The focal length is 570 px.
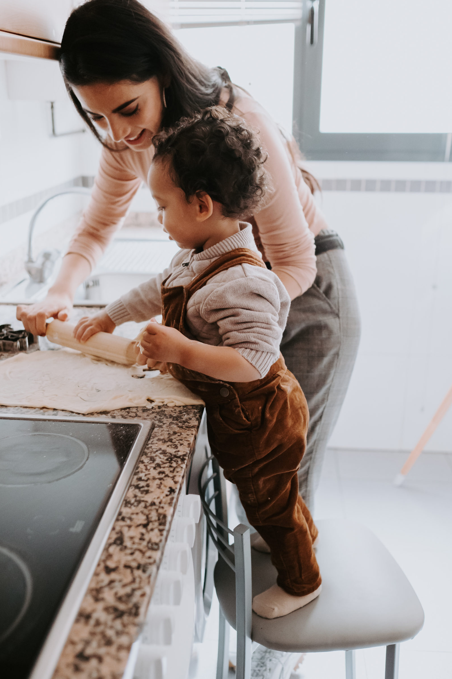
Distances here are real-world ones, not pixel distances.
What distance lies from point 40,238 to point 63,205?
12.0 inches

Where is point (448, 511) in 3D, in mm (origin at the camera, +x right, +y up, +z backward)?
(866, -666, -2208)

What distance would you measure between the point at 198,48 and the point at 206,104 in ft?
4.31

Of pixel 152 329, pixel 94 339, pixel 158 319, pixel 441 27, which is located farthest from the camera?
pixel 441 27

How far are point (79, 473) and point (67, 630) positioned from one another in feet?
0.88

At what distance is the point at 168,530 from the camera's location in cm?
64

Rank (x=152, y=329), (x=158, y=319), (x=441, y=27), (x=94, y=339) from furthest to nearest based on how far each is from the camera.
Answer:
(x=441, y=27), (x=158, y=319), (x=94, y=339), (x=152, y=329)

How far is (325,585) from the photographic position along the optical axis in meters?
1.07

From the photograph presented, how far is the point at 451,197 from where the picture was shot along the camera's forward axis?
229 centimetres

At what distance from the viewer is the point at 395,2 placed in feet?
6.99

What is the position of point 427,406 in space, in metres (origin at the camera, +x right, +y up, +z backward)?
(0.89, -0.30, -2.53)

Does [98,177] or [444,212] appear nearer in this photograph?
[98,177]

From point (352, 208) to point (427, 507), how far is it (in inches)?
48.4

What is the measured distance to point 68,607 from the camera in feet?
1.70

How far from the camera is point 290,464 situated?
3.21ft

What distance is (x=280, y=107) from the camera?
2.32 m

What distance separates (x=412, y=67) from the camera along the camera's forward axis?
2193 millimetres

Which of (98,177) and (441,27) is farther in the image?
(441,27)

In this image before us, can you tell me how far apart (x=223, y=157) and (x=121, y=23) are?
0.30m

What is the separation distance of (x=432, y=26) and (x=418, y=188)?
584 mm

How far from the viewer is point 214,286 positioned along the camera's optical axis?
34.3 inches

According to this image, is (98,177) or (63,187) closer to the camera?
(98,177)

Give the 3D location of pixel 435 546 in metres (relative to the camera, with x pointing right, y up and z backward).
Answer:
(0.74, -0.73, -2.01)
